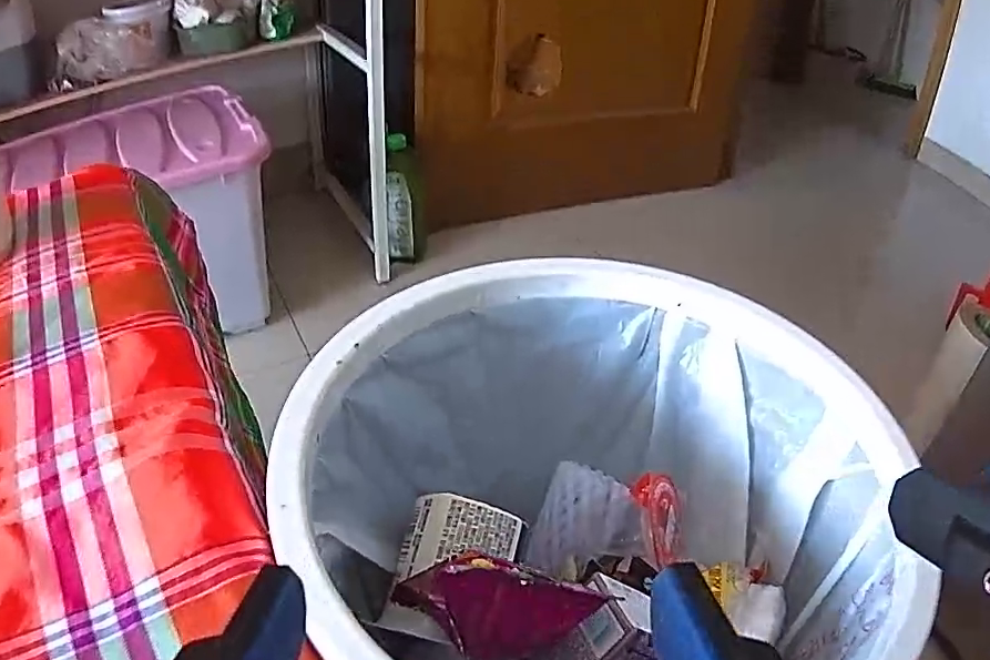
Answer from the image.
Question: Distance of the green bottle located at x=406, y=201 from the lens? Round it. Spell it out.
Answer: One hundred eleven centimetres.

